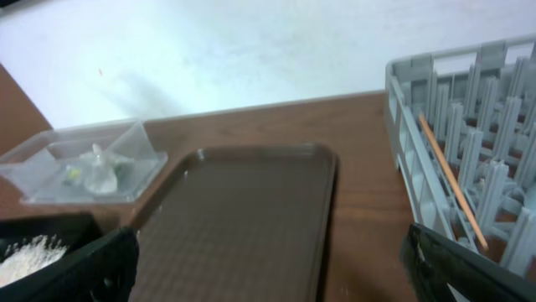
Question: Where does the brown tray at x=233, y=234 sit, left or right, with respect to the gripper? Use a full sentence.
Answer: Relative to the end effector, the brown tray falls on the left.

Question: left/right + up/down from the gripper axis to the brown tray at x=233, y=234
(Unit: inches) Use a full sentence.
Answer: To center the brown tray at x=233, y=234 on the tool axis, the gripper moves 1.8 in left and 7.2 in down.

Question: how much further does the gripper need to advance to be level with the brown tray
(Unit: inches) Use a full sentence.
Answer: To be level with the brown tray, the gripper must still advance 8.4 in.

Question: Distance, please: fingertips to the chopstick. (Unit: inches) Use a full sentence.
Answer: From the end effector fingertips to the chopstick it is 11.6 in.

